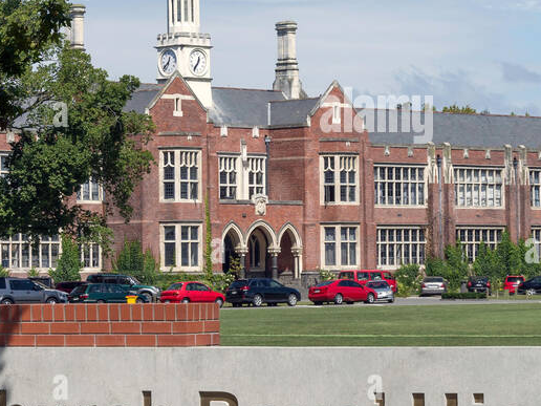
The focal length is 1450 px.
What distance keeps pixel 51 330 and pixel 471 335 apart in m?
24.4

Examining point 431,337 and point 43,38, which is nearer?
point 43,38

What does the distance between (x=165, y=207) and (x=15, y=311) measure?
65526 mm

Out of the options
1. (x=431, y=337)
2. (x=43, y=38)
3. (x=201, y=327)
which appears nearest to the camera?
(x=201, y=327)

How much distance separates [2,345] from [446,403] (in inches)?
142

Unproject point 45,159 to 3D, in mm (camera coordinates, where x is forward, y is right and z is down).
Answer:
(53241, -8106, -1565)

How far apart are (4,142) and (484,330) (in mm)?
42157

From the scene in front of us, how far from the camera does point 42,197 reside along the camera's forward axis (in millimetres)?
53983

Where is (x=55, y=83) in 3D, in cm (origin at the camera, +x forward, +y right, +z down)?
(5416, -792, -442)

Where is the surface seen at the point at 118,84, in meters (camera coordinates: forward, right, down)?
(55.24, -5.69, -4.48)

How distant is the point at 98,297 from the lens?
2430 inches

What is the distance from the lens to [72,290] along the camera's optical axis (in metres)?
63.4

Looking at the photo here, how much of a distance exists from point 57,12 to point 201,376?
7476mm

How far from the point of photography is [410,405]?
10.6 meters

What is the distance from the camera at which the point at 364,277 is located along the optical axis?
7860 cm

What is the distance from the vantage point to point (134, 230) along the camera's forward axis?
76405 millimetres

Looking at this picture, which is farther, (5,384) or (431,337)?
(431,337)

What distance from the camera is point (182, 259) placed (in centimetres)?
7752

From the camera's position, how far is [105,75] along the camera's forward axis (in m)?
55.1

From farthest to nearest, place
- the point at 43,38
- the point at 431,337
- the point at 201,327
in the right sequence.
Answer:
the point at 431,337 > the point at 43,38 > the point at 201,327

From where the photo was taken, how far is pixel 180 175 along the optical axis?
78.3m

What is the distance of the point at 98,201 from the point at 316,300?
1447 cm
